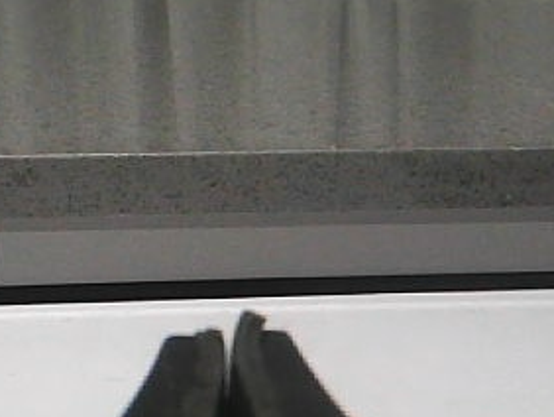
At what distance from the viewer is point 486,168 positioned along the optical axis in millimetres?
581

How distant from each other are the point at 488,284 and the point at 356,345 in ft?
0.403

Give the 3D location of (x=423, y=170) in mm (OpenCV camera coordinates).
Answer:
(87, -23, 577)

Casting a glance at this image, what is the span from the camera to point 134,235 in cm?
57.6

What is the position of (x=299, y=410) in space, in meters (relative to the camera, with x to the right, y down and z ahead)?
(0.002, 0.020, 0.099)

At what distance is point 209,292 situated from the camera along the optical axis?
0.600m

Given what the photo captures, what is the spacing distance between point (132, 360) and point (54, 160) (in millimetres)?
123

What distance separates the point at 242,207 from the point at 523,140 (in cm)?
17.6

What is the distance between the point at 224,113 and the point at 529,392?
0.856 ft

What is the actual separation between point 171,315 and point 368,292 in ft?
0.424

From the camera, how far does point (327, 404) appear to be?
101mm

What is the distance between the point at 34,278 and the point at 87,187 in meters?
0.069

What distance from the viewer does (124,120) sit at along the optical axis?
618mm

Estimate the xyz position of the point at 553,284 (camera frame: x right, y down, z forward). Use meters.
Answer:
(0.176, 0.048, 0.630)

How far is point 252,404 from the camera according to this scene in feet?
0.330

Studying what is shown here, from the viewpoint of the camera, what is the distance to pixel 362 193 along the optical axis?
1.895 ft

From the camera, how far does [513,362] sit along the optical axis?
0.536 metres

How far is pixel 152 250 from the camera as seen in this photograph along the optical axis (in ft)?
1.910
